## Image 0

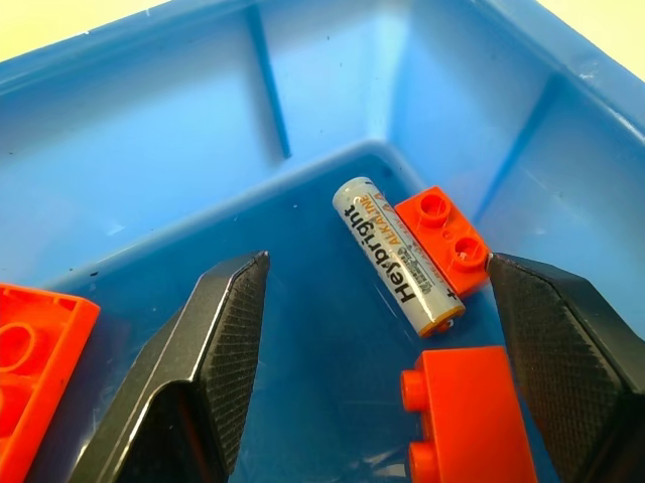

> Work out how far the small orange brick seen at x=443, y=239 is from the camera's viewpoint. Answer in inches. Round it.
5
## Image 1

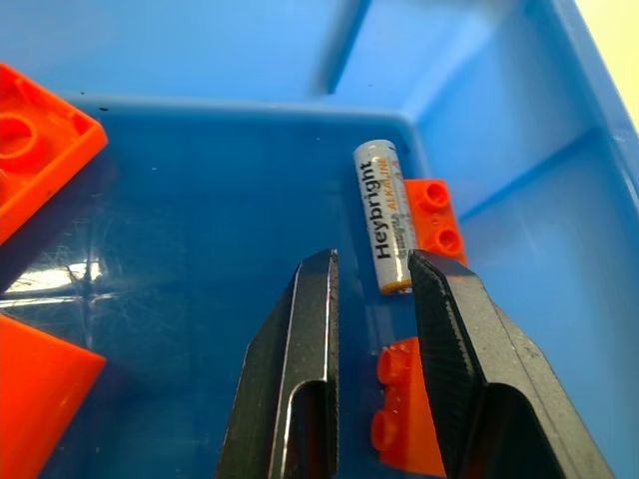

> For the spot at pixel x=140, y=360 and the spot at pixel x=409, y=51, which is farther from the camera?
spot at pixel x=409, y=51
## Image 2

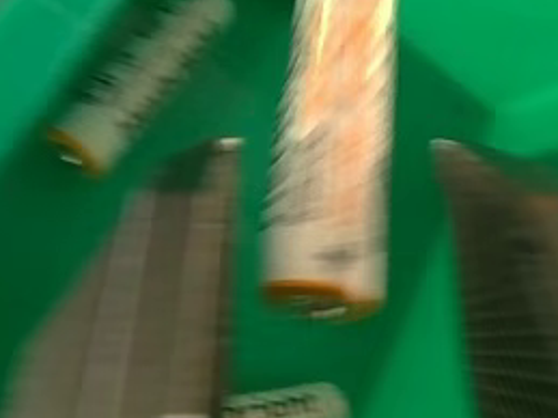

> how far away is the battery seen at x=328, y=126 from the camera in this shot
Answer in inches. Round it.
5
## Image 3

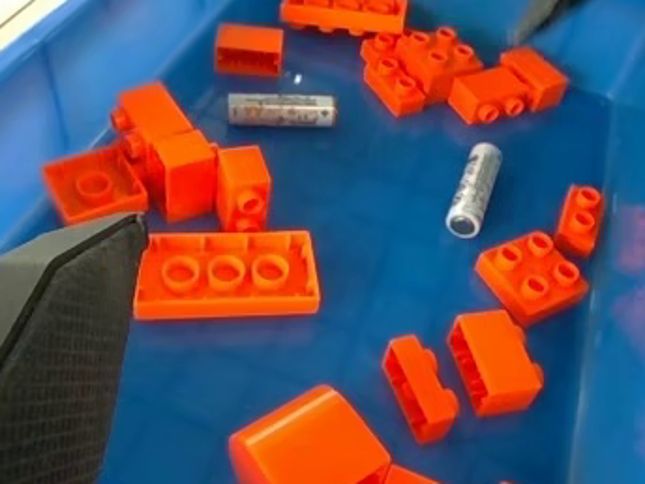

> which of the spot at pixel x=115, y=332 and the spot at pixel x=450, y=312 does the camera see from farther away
spot at pixel x=450, y=312
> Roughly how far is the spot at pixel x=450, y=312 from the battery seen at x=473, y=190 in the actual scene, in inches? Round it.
2
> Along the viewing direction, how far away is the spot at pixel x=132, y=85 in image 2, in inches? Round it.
7
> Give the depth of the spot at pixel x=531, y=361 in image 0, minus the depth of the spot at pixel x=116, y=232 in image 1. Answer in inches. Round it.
-1
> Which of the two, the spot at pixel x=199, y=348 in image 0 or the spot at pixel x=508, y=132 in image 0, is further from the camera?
spot at pixel x=508, y=132 in image 0
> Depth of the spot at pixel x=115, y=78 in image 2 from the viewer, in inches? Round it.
7
